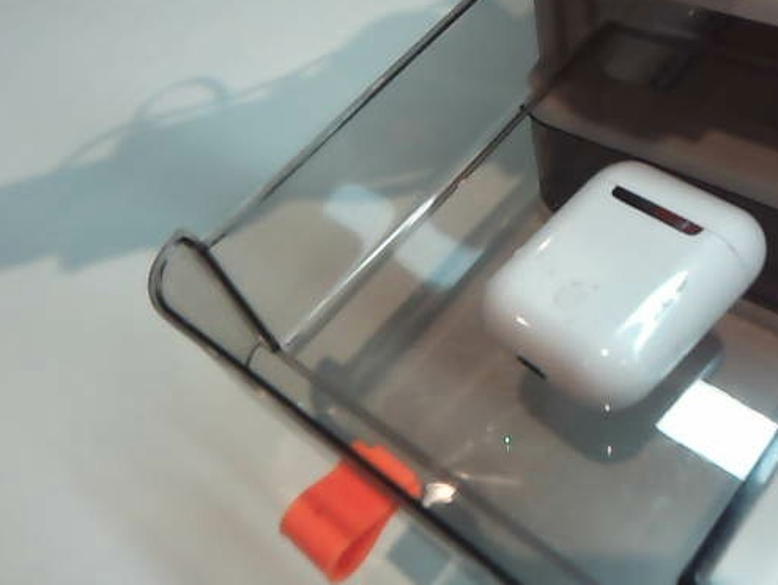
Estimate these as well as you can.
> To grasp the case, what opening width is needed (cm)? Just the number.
5.2
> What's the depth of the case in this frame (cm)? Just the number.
14.4
